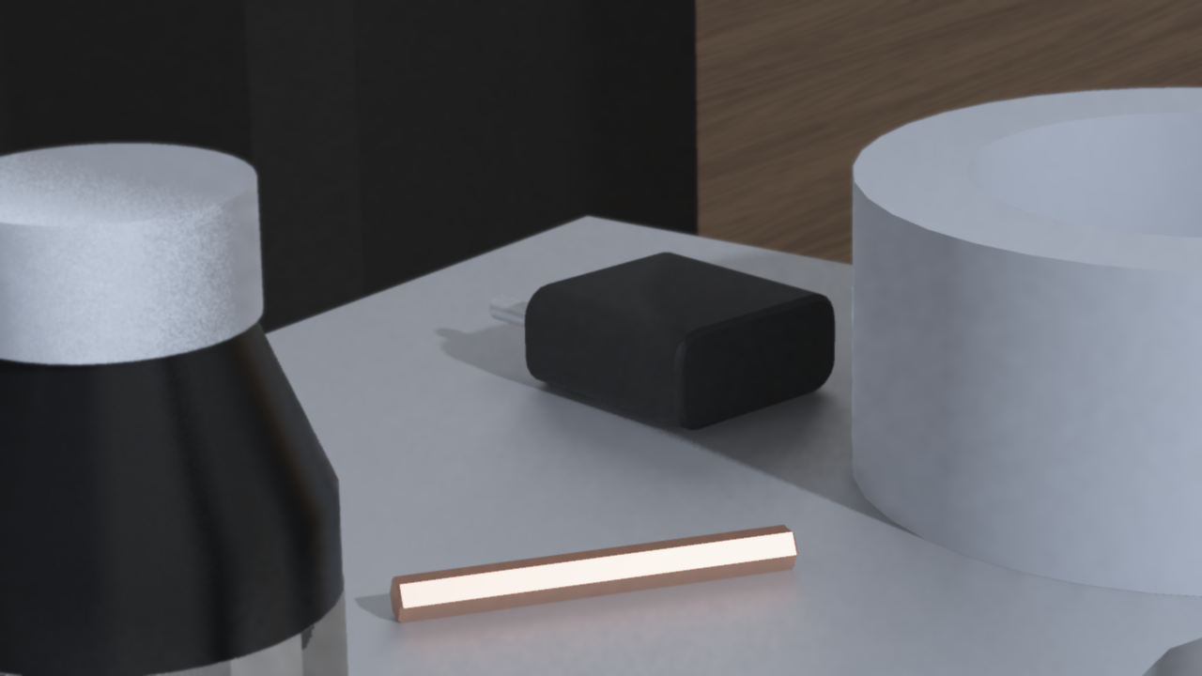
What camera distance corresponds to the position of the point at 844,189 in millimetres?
3676

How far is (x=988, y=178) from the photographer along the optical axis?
54.4 cm

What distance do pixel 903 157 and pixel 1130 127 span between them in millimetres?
47

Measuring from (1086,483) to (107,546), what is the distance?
0.693 feet

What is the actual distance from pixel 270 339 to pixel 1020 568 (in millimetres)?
169

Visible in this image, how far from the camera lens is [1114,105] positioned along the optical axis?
1.857 feet

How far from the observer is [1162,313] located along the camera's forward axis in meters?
0.476

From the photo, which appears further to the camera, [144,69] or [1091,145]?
[144,69]

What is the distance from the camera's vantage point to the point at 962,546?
0.504 meters

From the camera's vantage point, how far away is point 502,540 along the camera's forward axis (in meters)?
0.513

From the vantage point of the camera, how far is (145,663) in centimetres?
31.2

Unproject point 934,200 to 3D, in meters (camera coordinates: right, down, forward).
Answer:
(0.050, -0.021, 0.511)

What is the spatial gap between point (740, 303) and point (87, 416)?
26.7 cm

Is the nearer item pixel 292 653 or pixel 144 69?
pixel 292 653

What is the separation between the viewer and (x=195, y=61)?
2697mm

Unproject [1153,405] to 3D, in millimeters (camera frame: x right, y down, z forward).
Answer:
(78, 9, 480)

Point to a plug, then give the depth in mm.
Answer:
(676,338), 554 mm

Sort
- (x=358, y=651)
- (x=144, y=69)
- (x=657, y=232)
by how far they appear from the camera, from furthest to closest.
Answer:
(x=144, y=69) → (x=657, y=232) → (x=358, y=651)
